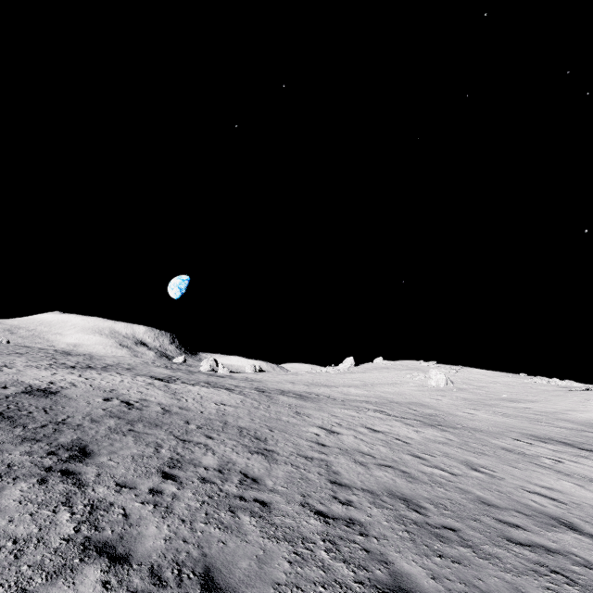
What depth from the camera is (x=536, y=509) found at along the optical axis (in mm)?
8359

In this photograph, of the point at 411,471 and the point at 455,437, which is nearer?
the point at 411,471

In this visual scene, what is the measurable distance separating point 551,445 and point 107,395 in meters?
25.7

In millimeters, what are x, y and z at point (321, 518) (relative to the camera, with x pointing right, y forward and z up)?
(495, 5980, -4476)

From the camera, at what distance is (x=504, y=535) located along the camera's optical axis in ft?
21.4

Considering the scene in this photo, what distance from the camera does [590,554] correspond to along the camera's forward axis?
620 centimetres

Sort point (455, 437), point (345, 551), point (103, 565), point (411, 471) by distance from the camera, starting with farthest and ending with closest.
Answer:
1. point (455, 437)
2. point (411, 471)
3. point (345, 551)
4. point (103, 565)

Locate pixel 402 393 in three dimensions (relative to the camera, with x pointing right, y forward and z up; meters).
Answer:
(13.60, 38.00, -12.41)

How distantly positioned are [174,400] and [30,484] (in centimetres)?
1268

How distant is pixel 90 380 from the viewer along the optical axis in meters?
21.3

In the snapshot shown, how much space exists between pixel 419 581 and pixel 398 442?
418 inches

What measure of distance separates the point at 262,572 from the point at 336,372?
56.9 m

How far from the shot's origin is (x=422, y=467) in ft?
35.6

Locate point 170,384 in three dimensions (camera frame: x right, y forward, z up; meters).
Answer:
(-10.73, 25.34, -7.56)

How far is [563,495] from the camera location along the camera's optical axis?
9.81m

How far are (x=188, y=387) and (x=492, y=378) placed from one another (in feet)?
148

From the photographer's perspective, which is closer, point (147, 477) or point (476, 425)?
point (147, 477)

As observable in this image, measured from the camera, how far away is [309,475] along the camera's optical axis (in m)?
8.38

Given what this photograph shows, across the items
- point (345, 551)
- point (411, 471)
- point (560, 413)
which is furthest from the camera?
point (560, 413)

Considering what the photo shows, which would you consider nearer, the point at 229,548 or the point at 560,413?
the point at 229,548

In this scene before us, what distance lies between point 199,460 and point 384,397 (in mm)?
30338

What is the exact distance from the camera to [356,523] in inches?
235

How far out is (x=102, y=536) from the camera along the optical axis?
4.32 m
